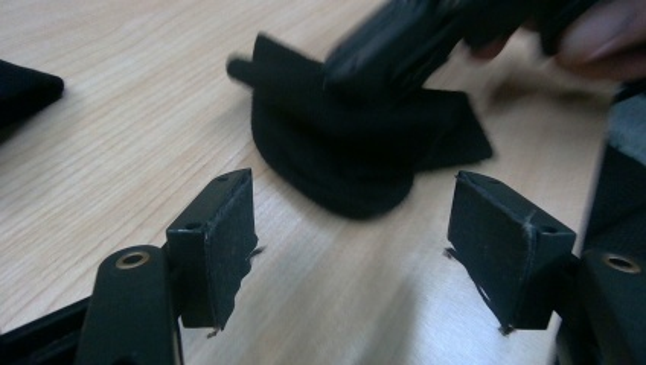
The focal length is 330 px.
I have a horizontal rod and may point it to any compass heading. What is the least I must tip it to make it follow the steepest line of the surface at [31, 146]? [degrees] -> 0°.
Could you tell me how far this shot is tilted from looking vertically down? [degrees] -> 36°.
